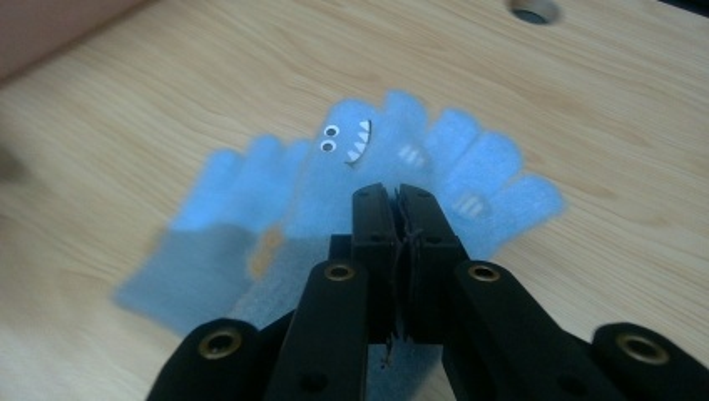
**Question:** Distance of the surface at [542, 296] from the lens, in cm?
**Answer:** 19.6cm

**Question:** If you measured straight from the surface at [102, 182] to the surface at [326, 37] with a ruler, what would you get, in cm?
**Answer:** 19.4cm

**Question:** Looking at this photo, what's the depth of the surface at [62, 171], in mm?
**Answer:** 221mm

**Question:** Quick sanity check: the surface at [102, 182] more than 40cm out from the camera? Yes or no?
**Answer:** no

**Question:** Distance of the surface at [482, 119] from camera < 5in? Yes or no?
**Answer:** no

